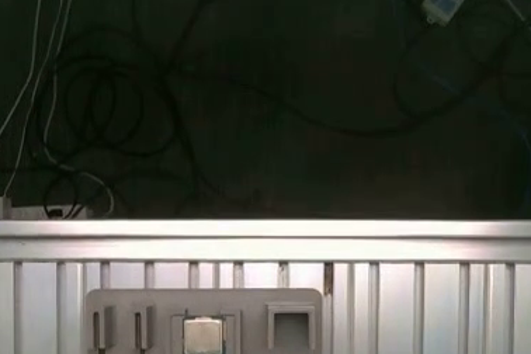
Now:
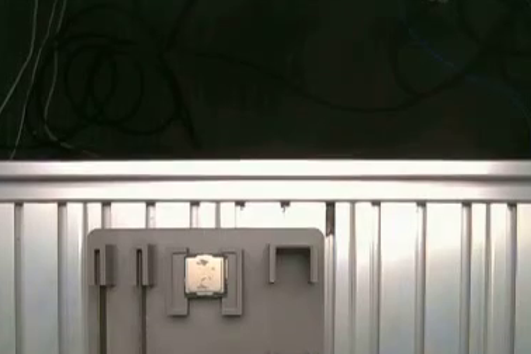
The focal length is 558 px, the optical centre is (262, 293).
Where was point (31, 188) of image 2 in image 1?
[30, 247]
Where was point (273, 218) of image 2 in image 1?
[271, 279]
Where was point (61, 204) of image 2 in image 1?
[59, 263]
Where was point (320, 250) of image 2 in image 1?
[319, 313]
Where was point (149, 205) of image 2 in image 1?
[148, 265]
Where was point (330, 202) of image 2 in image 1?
[329, 263]
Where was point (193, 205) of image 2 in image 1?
[191, 265]
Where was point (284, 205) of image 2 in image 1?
[282, 265]
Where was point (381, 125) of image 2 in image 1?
[380, 148]
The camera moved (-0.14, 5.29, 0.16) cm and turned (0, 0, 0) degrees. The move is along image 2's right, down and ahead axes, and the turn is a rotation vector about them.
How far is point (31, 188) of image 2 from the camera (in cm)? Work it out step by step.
Same point in image 1: (30, 247)
Lens distortion: small
Without the rotation = (30, 247) rotated by (0, 0, 0) degrees = (30, 247)
Parallax in y = 247 - 188 = 59 px
Pixels from centre = 247 - 293 = -46 px
Depth = (focal length × move down - pixels from centre × move ahead) / parallax = (558 × 5.29 - (-46) × 0.16) / 59 = (2951.82 - (-7.36)) / 59 = 2959.18 / 59 = 50.2 cm
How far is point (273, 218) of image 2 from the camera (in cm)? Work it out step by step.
Same point in image 1: (271, 279)
Lens distortion: small
Without the rotation = (271, 279) rotated by (0, 0, 0) degrees = (271, 279)
Parallax in y = 279 - 218 = 61 px
Pixels from centre = 279 - 293 = -14 px
Depth = (focal length × move down - pixels from centre × move ahead) / parallax = (558 × 5.29 - (-14) × 0.16) / 61 = (2951.82 - (-2.24)) / 61 = 2954.06 / 61 = 48.4 cm
